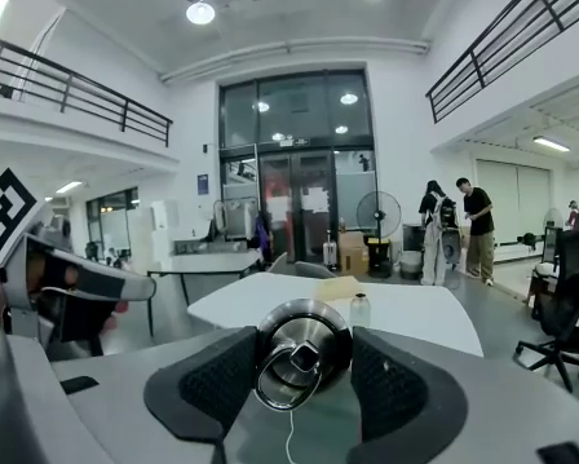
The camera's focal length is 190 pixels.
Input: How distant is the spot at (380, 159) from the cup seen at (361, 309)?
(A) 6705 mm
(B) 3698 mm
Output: B
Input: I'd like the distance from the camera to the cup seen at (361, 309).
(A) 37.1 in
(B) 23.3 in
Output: B
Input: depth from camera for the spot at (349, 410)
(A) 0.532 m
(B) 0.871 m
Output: B
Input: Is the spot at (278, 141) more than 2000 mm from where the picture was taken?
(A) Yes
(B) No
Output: A
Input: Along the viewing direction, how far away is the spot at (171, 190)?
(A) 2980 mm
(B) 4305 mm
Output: B
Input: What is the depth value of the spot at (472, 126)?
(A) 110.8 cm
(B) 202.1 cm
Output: B
